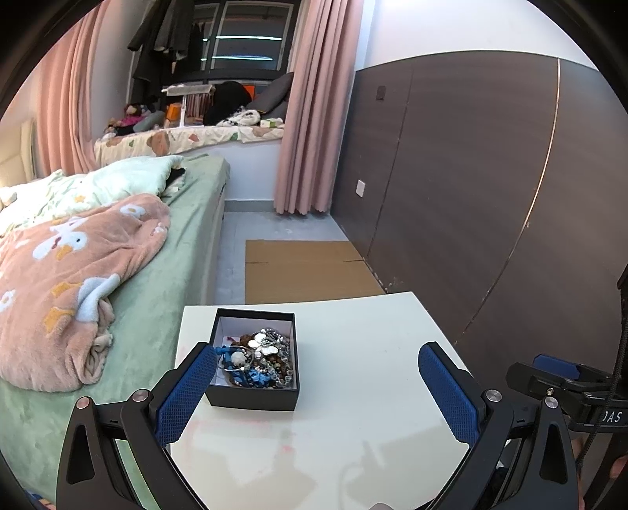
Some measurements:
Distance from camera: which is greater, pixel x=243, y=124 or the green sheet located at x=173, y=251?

pixel x=243, y=124

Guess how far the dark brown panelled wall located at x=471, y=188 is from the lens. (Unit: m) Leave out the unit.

0.646

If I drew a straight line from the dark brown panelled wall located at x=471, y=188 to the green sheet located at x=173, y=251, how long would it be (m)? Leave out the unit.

0.892

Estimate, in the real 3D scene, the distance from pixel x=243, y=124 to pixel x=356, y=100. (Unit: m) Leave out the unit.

0.805

